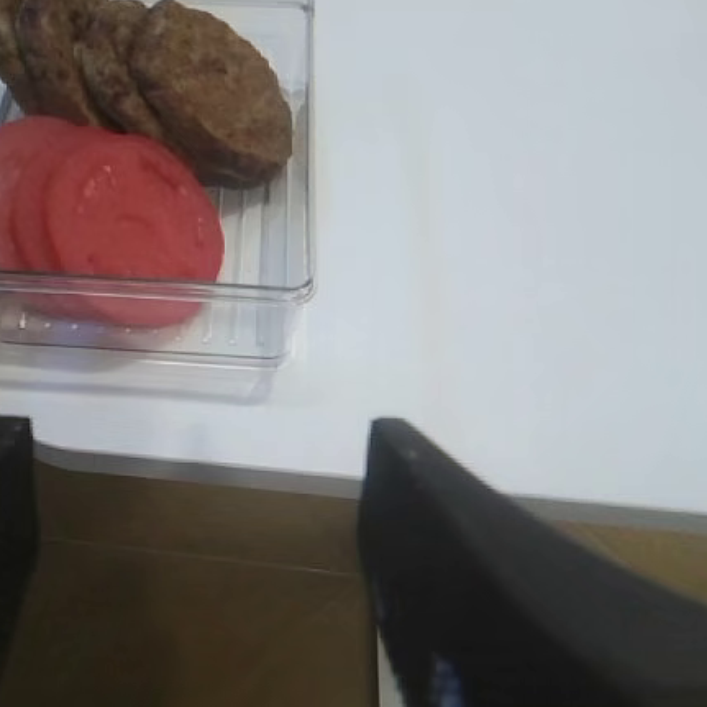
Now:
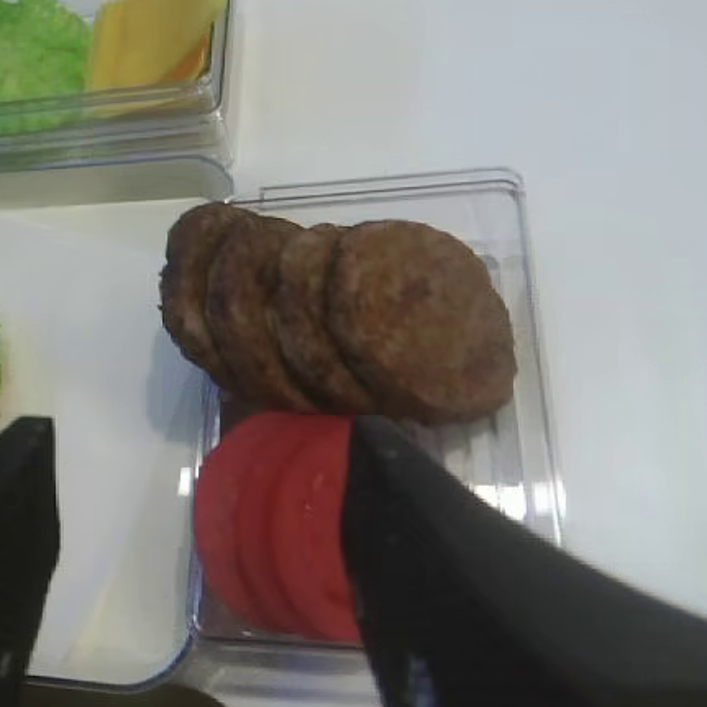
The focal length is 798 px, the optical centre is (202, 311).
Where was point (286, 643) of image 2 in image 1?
[48, 338]
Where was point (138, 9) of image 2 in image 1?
out of view
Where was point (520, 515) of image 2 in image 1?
[282, 260]
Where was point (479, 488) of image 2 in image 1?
[249, 245]
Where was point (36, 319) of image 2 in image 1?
out of view
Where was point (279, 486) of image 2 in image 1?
[62, 167]
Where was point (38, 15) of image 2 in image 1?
out of view
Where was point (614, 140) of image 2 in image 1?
[392, 25]
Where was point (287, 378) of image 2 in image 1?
[86, 101]
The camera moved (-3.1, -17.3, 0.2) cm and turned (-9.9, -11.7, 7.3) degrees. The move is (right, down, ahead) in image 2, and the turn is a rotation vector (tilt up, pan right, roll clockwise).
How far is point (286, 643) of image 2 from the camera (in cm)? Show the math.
Match in image 1: (48, 338)
Lens distortion: small
With the camera's turn undone = (48, 338) rotated by (9.9, 11.7, -7.3) degrees = (208, 209)
Parallax in y = 209 - 643 = -434 px
Pixels from centre = 209 - 311 = -102 px
Depth = (focal length * move down - pixels from centre * move ahead) / parallax = (798 * (-17.3) - (-102) * 0.2) / (-434) = (-13805.4 - (-20.4)) / (-434) = -13785 / (-434) = 31.8 cm
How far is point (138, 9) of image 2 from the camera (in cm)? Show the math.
Match in image 1: out of view, so can't triangulate
Depth ≈ 46.2 cm
